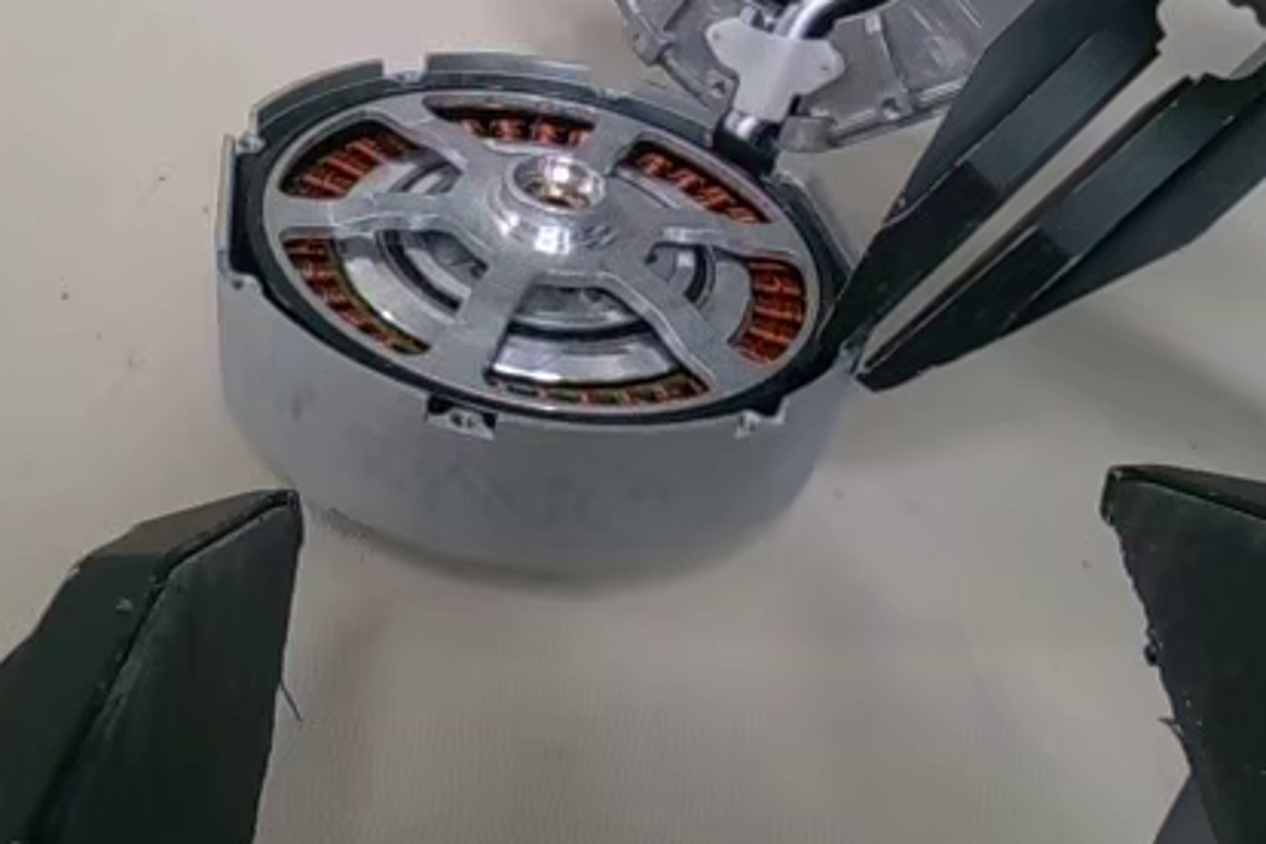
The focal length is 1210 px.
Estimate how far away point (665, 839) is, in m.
0.141
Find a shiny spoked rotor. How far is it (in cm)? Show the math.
Position in the image: (539, 252)
Edges: (265, 239), (824, 266)
Apparent size = √((824 - 265)² + (266 - 239)²) = 560 px
Actual size ≈ 7.8 cm
Depth = focal length × actual size / apparent size = 1210 × 7.8 / 560 = 16.9 cm
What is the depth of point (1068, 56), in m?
0.144
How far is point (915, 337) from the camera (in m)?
0.163
